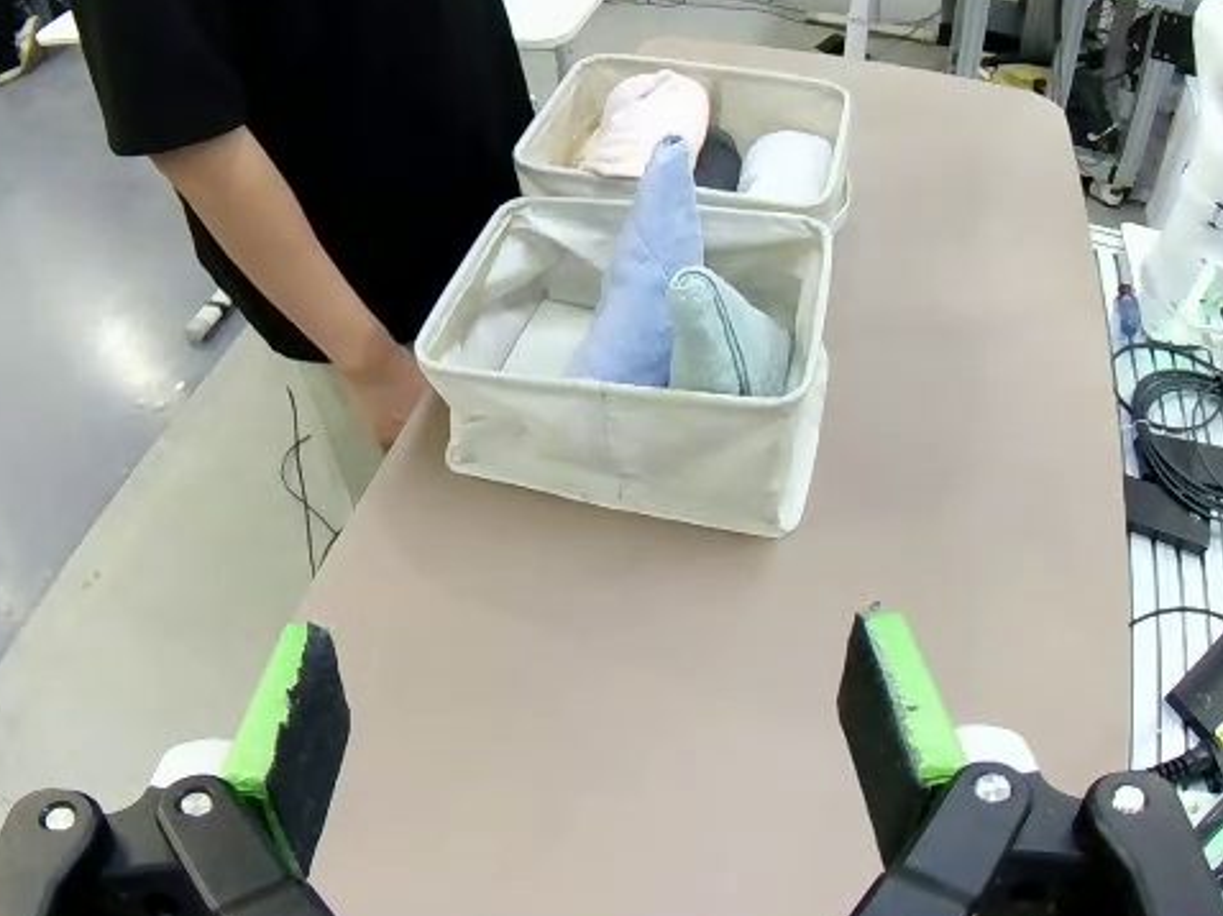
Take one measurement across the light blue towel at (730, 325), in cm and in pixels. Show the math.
Real size: about 7.0 cm
Opposite edges: (730, 285), (730, 392)
Apparent size = 392 - 285 = 107 px
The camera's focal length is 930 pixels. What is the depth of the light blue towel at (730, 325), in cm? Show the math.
Depth = focal length * real size / apparent size = 930 * 7.0 / 107 = 60.8 cm
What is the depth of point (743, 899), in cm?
48.7
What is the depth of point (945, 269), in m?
0.863
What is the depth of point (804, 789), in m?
0.532
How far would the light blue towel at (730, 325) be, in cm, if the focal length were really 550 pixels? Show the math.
Depth = focal length * real size / apparent size = 550 * 7.0 / 107 = 36.0 cm
